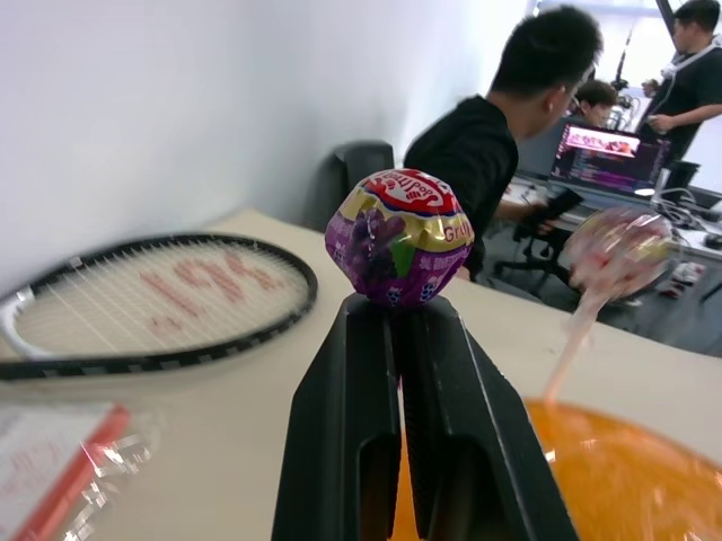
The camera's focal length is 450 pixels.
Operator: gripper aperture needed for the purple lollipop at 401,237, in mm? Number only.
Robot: 26
